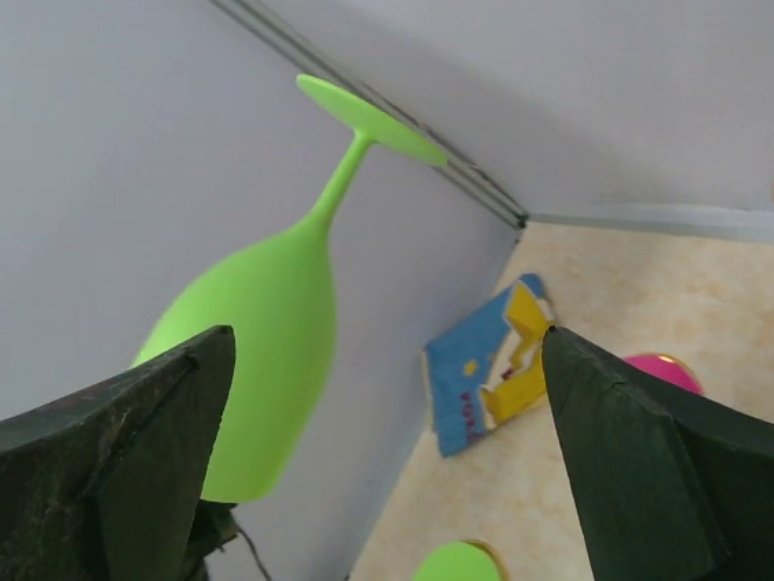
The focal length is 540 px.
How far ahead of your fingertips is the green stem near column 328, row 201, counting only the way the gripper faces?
10.0 centimetres
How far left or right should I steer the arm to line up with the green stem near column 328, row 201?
left by 3.1 centimetres
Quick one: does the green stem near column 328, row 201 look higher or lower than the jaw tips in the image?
higher
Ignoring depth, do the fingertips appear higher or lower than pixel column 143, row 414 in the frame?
higher
